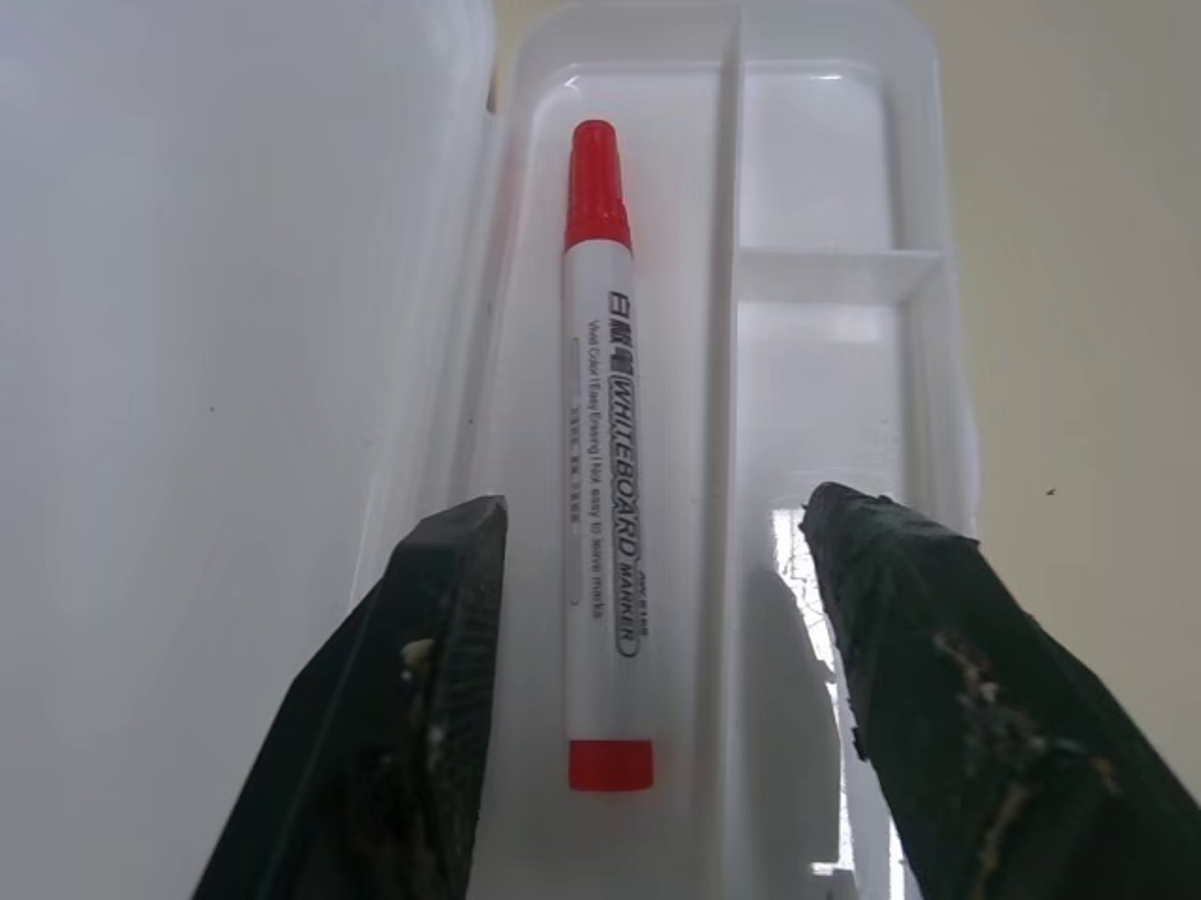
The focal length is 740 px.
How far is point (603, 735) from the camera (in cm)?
11.0
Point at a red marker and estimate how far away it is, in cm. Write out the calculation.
Location: (607, 657)
Edge pixels: (569, 456), (637, 454)
Size in the image = sqrt((637 - 569)^2 + (456 - 454)^2) = 68 px
Actual size ≈ 1.1 cm
Distance = focal length * actual size / size in the image = 740 * 1.1 / 68 = 12.0 cm
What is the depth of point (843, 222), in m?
0.149
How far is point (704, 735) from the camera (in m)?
0.118
